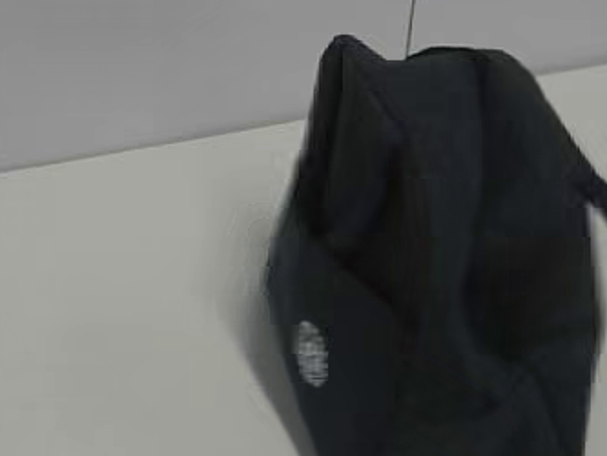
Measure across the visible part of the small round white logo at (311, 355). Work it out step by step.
Real size ≈ 3.0 cm
Opposite edges: (311, 323), (311, 383)
Apparent size = 383 − 323 = 60 px
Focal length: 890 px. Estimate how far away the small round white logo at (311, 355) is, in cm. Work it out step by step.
Distance = focal length × real size ÷ apparent size = 890 × 3.0 ÷ 60 = 44.5 cm
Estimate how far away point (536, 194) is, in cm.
39.3
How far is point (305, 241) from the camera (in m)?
0.45
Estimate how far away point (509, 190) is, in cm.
39.4
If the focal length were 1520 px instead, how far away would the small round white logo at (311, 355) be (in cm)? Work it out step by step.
Distance = focal length × real size ÷ apparent size = 1520 × 3.0 ÷ 60 = 76.0 cm
